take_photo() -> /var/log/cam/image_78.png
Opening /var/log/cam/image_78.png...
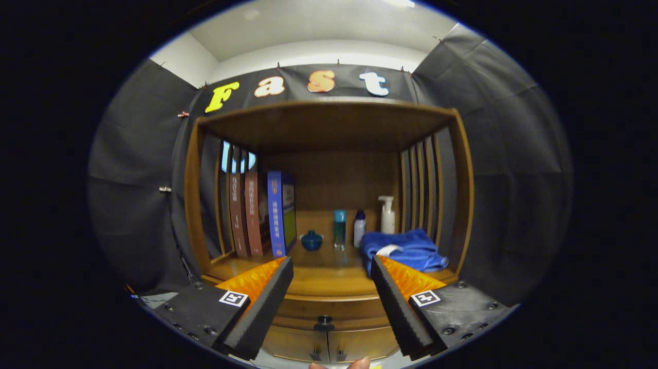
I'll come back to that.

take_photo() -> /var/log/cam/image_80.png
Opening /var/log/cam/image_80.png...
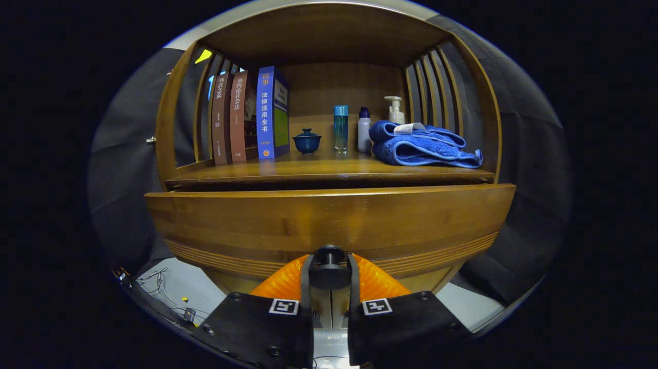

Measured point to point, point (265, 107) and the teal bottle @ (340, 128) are 19.5 cm apart.
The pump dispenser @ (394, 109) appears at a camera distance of 38.1 cm.
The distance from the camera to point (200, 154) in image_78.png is 27.4 cm.
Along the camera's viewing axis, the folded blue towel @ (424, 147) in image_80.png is 20.9 cm out.
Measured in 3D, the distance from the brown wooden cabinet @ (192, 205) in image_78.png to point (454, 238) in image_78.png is 53.4 cm.
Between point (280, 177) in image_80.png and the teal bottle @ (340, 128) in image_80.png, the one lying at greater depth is the teal bottle @ (340, 128) in image_80.png.
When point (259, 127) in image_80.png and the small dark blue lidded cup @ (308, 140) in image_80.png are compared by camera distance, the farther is the small dark blue lidded cup @ (308, 140) in image_80.png.
